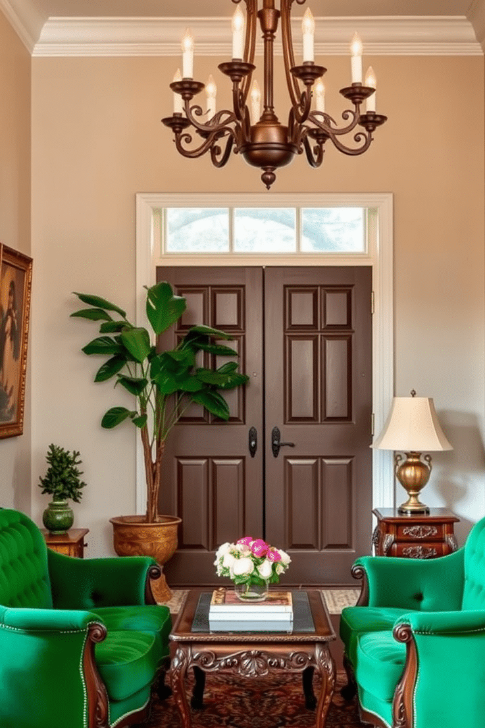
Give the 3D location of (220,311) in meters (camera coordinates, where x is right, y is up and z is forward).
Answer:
(-0.15, 0.36, 6.55)

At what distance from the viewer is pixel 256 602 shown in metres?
3.93

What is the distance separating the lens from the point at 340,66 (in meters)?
6.38

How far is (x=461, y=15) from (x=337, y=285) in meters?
1.87

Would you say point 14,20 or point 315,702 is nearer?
point 315,702

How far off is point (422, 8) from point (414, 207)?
3.99 ft

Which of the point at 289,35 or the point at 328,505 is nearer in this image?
the point at 289,35

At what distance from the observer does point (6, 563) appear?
4108 mm

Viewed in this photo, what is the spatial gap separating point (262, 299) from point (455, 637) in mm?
3377

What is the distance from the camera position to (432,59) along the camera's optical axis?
6366 mm

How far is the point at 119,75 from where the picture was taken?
6.41 m

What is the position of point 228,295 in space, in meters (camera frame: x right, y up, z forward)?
(-0.10, 0.46, 6.55)

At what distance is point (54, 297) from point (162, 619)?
273 centimetres

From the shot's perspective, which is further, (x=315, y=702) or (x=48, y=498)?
(x=48, y=498)

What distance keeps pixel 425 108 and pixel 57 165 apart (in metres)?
2.44

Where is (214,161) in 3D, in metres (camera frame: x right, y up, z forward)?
(-0.11, 0.79, 3.80)

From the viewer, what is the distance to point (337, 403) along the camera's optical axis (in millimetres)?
6508

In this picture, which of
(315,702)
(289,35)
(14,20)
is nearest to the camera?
(289,35)

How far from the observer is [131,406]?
252 inches

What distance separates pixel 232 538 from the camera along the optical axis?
21.5 ft

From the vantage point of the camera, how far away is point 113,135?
21.1 feet

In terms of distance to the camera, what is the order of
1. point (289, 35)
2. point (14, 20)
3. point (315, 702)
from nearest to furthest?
point (289, 35), point (315, 702), point (14, 20)

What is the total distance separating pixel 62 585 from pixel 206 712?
3.00ft
